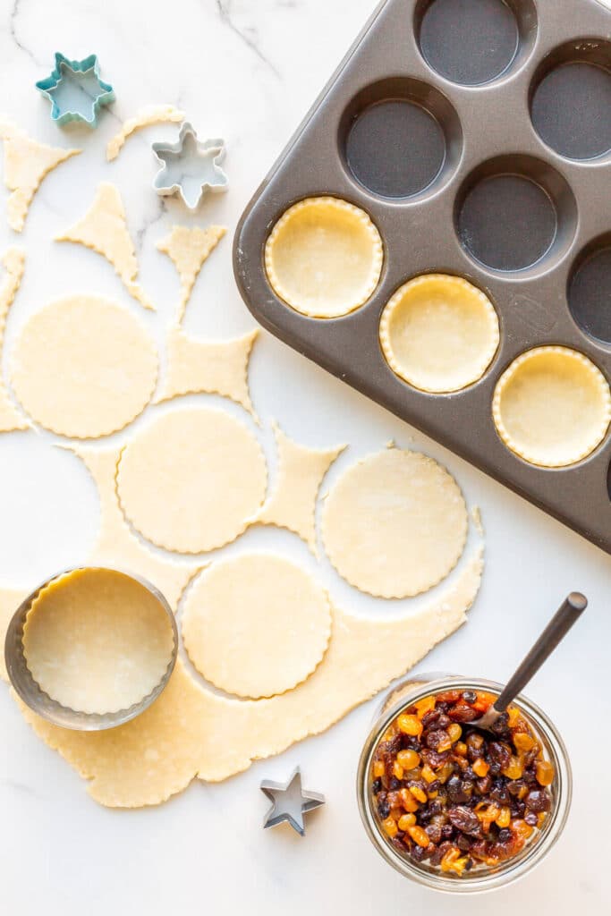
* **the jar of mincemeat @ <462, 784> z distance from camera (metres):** 0.639
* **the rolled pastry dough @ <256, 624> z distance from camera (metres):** 0.702
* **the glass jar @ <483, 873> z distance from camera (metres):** 0.646
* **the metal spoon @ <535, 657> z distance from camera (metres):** 0.578
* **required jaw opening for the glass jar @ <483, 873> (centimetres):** 10.5
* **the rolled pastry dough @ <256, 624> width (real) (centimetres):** 7.8
